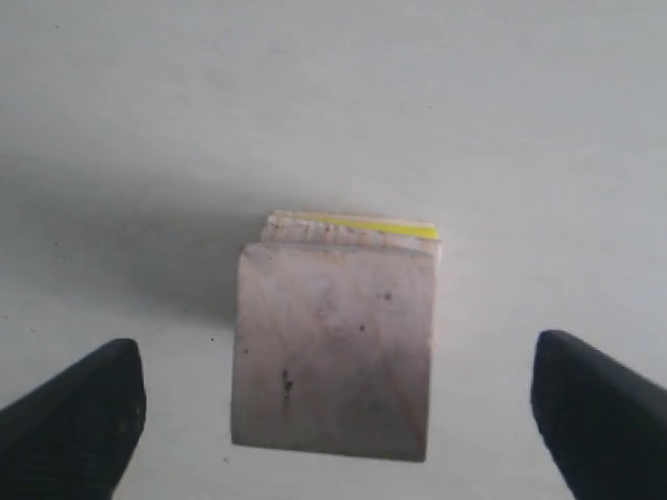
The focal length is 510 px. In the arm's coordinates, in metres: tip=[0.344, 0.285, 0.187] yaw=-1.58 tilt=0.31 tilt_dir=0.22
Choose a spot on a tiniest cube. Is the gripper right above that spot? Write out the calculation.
Tiniest cube: pixel (331, 348)
Spot straight below the gripper: (338, 374)
Gap right in the picture ≈ 0.000 m
Gap up in the picture ≈ 0.010 m
Picture right, in the arm's axes = (cos(yaw), sin(yaw)) = (cos(-1.58), sin(-1.58)) = (-0.009, -1.000)
Picture up, in the arm's axes = (-sin(yaw), cos(yaw)) = (1.000, -0.009)
Move = gap right × picture right + gap up × picture up = 0.000 × (-0.009, -1.000) + 0.010 × (1.000, -0.009) = (0.010, 0.000) m
Target = tip + move = (0.344, 0.285) + (0.010, 0.000) = (0.354, 0.285) m
Length of the move = √(0.010² + 0.000²) = 0.010 m
Lined up (within 0.02 m)? 0.010 < 0.02, so yes
